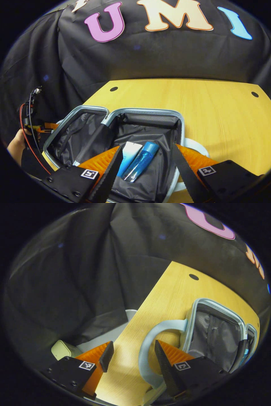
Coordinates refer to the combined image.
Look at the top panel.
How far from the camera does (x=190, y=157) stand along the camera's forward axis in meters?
0.087

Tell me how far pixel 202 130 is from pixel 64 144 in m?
0.511

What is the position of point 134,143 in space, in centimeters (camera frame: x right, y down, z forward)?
(-0.6, 14.2, 28.3)

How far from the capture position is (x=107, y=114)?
0.319m

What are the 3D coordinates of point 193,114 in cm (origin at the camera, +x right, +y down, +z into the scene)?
(21.5, 5.6, 33.3)

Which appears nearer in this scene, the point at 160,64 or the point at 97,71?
the point at 160,64

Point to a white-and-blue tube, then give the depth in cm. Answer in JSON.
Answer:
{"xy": [129, 155], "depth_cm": 24.2}

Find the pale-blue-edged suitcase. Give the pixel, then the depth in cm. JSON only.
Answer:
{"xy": [146, 112], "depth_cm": 29.4}

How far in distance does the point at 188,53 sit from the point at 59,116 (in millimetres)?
1116

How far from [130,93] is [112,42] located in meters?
0.383

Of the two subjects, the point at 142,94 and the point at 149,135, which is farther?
the point at 142,94

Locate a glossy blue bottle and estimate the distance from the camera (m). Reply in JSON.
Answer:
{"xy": [140, 161], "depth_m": 0.214}

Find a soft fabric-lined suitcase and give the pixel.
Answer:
(146, 190)

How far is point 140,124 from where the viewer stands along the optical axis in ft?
1.058

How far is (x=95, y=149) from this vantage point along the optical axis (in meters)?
0.238

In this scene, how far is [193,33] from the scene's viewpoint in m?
0.359

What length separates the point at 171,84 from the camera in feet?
1.763

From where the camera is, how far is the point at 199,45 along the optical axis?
0.388 meters

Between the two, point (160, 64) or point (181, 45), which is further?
point (160, 64)

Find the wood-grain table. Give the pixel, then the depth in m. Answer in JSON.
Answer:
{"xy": [212, 114], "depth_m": 0.303}

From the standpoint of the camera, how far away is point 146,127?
318 millimetres

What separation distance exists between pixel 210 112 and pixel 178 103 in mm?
144
